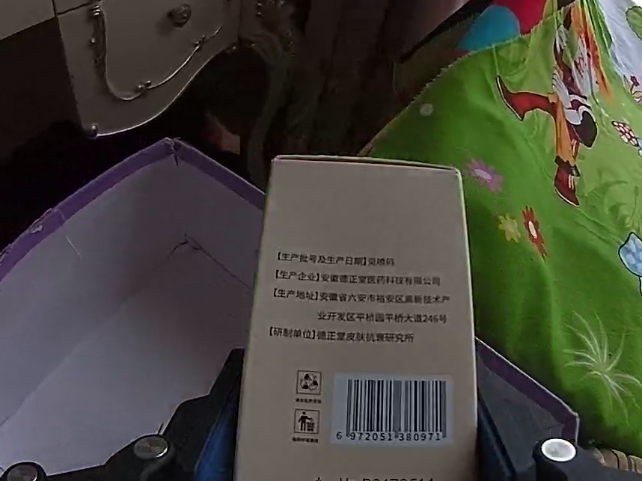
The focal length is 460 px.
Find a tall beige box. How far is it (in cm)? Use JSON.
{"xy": [358, 405], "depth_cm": 9.1}
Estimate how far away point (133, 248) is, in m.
0.30
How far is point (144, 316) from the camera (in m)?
0.31
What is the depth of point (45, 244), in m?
0.22
